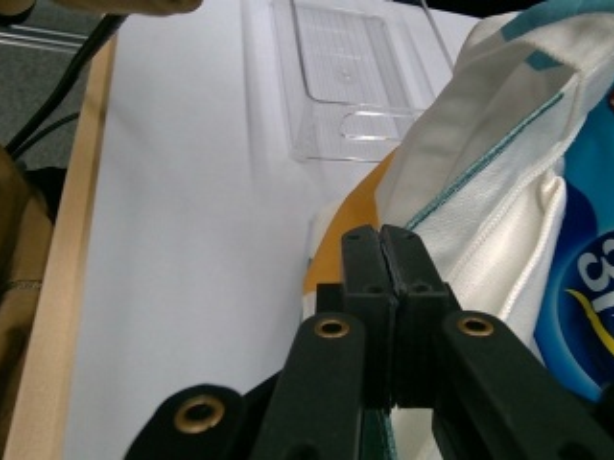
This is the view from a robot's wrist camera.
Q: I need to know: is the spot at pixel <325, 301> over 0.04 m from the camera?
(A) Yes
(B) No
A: (A) Yes
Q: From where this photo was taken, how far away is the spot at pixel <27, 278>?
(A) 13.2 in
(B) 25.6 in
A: (A) 13.2 in
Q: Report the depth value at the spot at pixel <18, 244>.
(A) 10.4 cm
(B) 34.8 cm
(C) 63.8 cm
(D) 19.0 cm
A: (B) 34.8 cm
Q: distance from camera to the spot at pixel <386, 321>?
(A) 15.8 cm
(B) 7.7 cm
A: (B) 7.7 cm
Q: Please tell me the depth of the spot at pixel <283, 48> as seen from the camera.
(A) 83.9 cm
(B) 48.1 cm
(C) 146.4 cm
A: (B) 48.1 cm
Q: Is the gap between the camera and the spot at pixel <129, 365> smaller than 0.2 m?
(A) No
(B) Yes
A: (A) No
